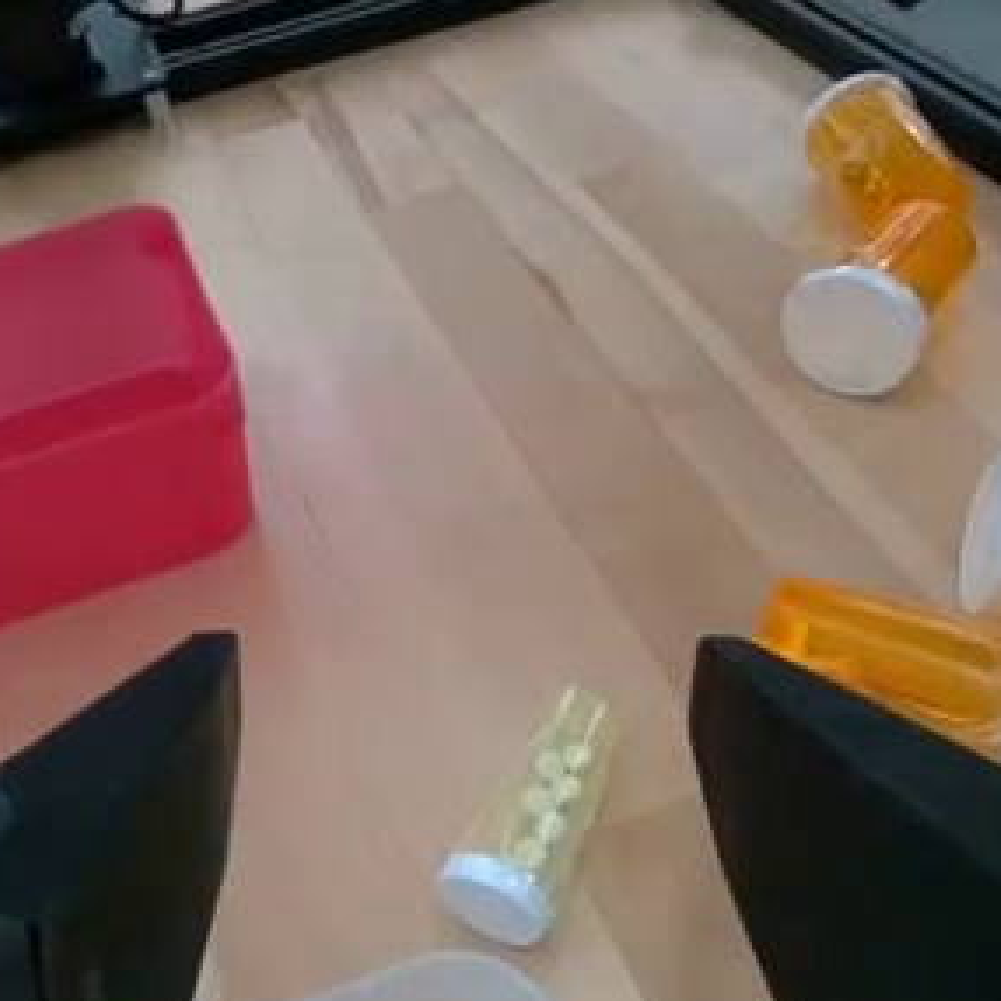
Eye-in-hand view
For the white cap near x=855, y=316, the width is 4.6 cm.
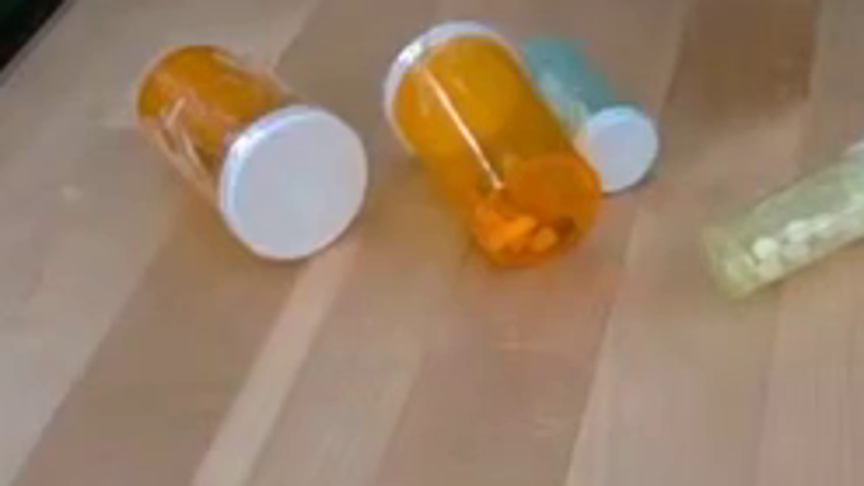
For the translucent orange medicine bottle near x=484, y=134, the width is 4.0 cm.
